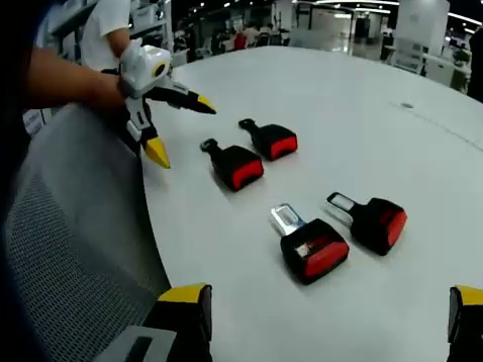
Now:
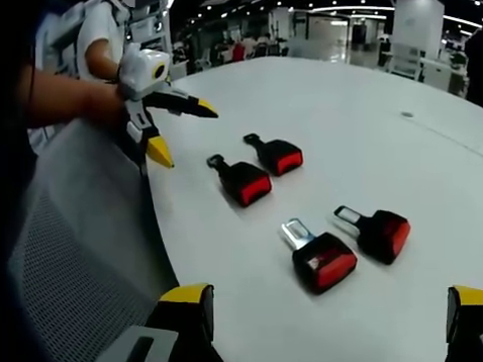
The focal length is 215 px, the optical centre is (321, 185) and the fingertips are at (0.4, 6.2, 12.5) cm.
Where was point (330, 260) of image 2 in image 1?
[321, 248]
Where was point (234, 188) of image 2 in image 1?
[226, 172]
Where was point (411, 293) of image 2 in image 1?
[406, 286]
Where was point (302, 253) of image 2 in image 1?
[291, 239]
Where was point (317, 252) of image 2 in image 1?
[306, 239]
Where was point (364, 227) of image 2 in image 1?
[358, 214]
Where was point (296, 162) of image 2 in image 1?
[290, 147]
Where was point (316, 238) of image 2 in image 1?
[307, 224]
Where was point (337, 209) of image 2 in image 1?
[331, 196]
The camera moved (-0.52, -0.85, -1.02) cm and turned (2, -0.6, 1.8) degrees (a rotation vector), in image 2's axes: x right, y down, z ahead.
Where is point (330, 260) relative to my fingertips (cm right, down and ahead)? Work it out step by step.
In image 1: (321, 248)
Lens distortion: small
Corrected for the turn = (321, 248) rotated by (-2, 0.6, -1.8) degrees = (325, 256)
Shift in x = 325 - 330 = -5 px, too small to triangulate
Estimated depth ~ 19.1 cm
Right of the camera ~ 0.8 cm
Down from the camera ~ 6.9 cm
Offset = (right, down, depth) - fingertips = (0.8, 6.9, 19.1) - (0.4, 6.2, 12.5) = (0.4, 0.7, 6.6) cm
Between the fingers? no
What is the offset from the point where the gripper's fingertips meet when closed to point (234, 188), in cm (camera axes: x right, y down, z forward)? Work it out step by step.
In image 1: (226, 172)
Lens distortion: small
Corrected for the turn = (226, 172) rotated by (-2, 0.6, -1.8) degrees = (229, 182)
Shift in y = 182 - 188 = -6 px, too small to triangulate
Estimated depth ~ 26.0 cm
Right of the camera ~ -11.2 cm
Down from the camera ~ 0.4 cm
Offset = (right, down, depth) - fingertips = (-11.2, 0.4, 26.0) - (0.4, 6.2, 12.5) = (-11.6, -5.8, 13.5) cm
Between the fingers? no
